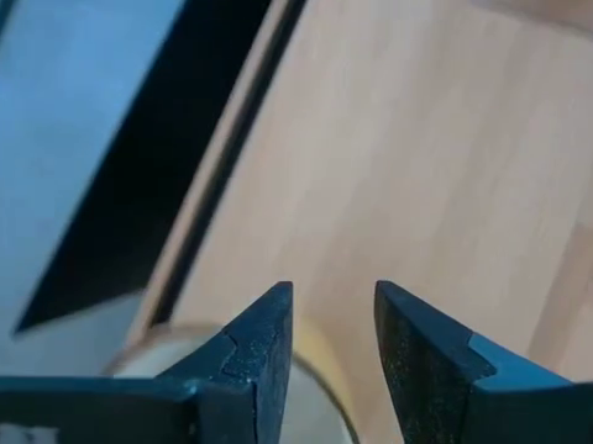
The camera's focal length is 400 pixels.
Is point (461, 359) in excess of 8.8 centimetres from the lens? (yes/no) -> no
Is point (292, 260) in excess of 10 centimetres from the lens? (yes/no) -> yes
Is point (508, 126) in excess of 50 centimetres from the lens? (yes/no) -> no
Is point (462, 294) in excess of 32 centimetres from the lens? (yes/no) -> no
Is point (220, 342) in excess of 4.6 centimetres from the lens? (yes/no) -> yes
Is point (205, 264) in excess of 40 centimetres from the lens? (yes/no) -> no
